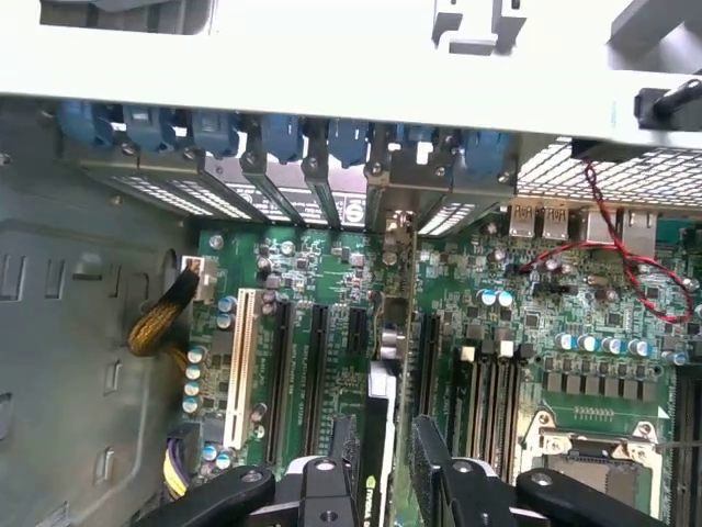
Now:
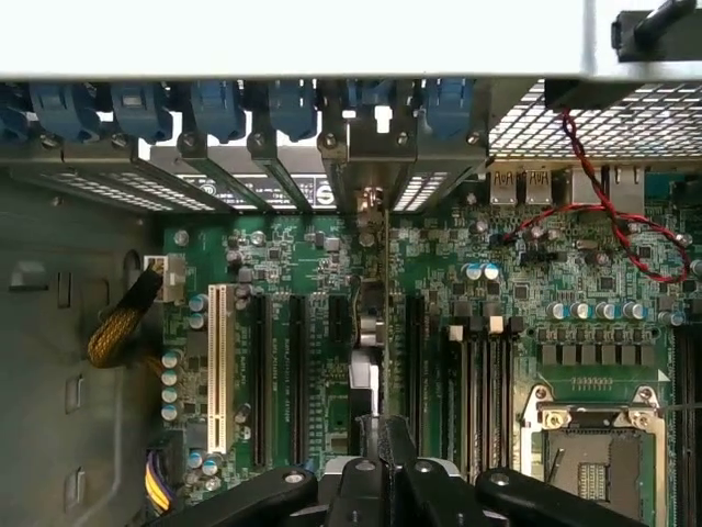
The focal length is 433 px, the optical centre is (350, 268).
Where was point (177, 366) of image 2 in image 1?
[201, 361]
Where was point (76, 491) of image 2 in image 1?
[104, 468]
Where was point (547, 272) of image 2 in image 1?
[558, 304]
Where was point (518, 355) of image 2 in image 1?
[524, 380]
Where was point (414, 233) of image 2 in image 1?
[434, 256]
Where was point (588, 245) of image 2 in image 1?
[599, 281]
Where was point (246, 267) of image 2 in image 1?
[274, 274]
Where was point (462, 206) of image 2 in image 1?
[482, 235]
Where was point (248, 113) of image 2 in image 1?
[306, 139]
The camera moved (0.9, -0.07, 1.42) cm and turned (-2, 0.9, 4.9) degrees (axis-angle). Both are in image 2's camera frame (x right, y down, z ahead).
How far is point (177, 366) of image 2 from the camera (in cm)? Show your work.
In image 1: (201, 361)
Lens distortion: small
Corrected for the turn = (201, 361) rotated by (2, -0.9, -4.9) degrees = (202, 358)
Parallax in x = 202 - 177 = 25 px
Pixels from centre = 202 - 350 = -148 px
Depth = (focal length * move right - pixels from centre * move ahead) / parallax = (433 * 0.9 - (-148) * 1.42) / 25 = (389.7 - (-210.16)) / 25 = 599.86 / 25 = 24.0 cm
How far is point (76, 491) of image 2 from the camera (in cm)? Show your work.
In image 1: (104, 468)
Lens distortion: small
Corrected for the turn = (104, 468) rotated by (2, -0.9, -4.9) degrees = (116, 472)
Parallax in x = 116 - 76 = 40 px
Pixels from centre = 116 - 350 = -234 px
Depth = (focal length * move right - pixels from centre * move ahead) / parallax = (433 * 0.9 - (-234) * 1.42) / 40 = (389.7 - (-332.28)) / 40 = 721.98 / 40 = 18.0 cm
